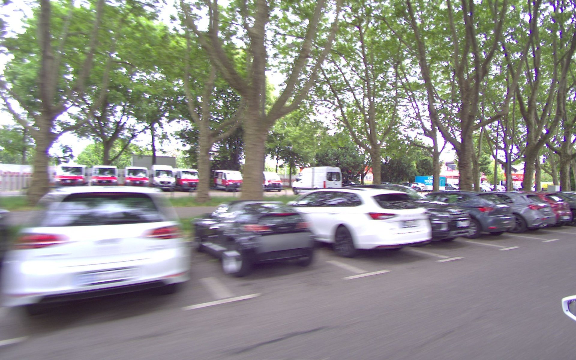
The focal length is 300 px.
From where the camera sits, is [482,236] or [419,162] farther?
[419,162]

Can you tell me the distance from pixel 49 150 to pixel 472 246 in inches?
658

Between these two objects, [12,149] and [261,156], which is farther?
[12,149]

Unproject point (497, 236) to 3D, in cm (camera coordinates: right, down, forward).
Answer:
(606, 153, 864)

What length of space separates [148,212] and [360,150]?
49092mm

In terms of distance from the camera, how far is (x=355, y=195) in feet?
20.2

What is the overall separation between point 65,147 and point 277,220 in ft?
127

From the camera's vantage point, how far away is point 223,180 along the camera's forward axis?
33036 mm

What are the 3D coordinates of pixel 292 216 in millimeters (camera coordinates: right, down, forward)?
(46, 574, 5174)

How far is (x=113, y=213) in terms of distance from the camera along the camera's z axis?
3.27 m

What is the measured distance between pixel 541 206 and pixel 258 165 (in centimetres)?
994

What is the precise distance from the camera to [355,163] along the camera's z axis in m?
46.7

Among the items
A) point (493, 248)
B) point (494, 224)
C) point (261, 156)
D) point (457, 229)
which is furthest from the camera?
point (261, 156)

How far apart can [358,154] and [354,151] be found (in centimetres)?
397

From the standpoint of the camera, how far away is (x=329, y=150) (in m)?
45.8

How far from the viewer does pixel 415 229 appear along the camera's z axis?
603cm

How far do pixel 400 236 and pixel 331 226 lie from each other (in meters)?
1.57

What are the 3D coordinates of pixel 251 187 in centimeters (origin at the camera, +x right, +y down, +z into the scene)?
(-133, 18, 1023)

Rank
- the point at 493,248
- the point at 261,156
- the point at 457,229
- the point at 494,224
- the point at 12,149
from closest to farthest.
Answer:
the point at 493,248
the point at 457,229
the point at 494,224
the point at 261,156
the point at 12,149

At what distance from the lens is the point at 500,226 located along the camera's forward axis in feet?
29.8

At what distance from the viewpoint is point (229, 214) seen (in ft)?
16.8

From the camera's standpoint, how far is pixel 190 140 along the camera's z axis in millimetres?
39390

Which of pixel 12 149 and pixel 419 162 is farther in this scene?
pixel 419 162
